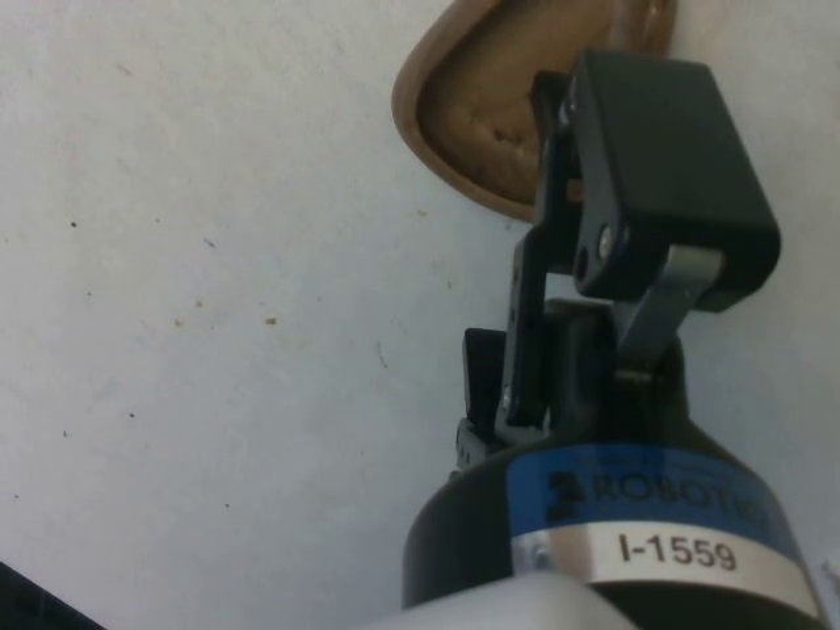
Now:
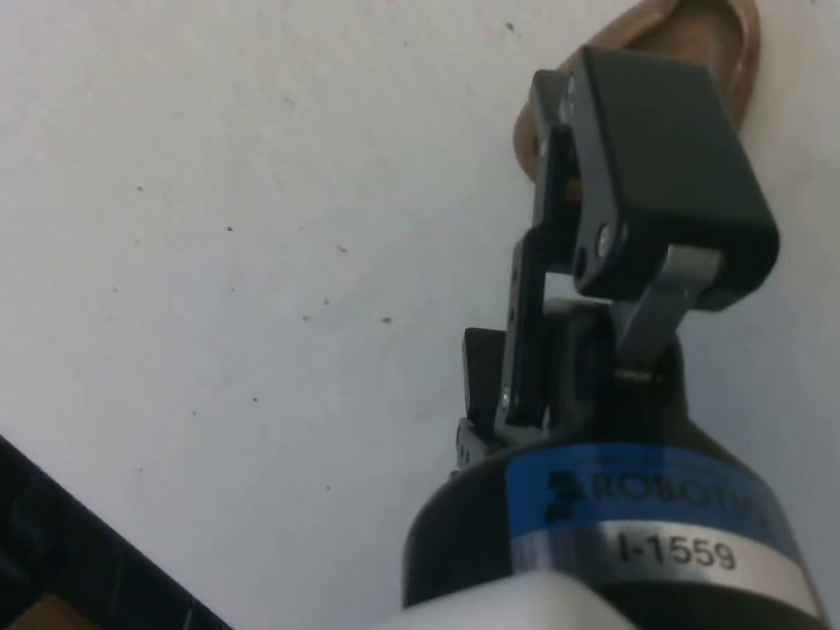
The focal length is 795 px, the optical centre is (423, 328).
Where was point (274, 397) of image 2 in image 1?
[153, 410]
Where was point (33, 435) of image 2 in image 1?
out of view
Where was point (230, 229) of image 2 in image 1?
[72, 223]
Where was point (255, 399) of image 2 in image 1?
[131, 414]
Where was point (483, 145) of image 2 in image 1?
[363, 115]
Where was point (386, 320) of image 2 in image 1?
[271, 322]
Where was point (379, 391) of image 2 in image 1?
[272, 400]
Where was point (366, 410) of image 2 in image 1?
[260, 420]
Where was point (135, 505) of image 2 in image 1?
[14, 532]
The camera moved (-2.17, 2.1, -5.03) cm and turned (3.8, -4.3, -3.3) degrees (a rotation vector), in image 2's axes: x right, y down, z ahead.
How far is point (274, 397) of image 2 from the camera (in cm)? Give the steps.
Match in image 1: (153, 410)
Lens distortion: small
With the camera's turn undone = (153, 410) rotated by (-3.8, 4.3, 3.3) degrees = (210, 447)
Disparity in x = 210 - 274 = -64 px
Pixels from centre = 210 - 423 = -213 px
Depth = (focal length * move right - pixels from centre * move ahead) / disparity = (795 * (-2.17) - (-213) * (-5.03)) / (-64) = (-1725.15 - 1071.39) / (-64) = -2796.54 / (-64) = 43.7 cm
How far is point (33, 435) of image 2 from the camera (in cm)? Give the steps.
Match in image 1: out of view, so can't triangulate
Depth ~ 52.1 cm
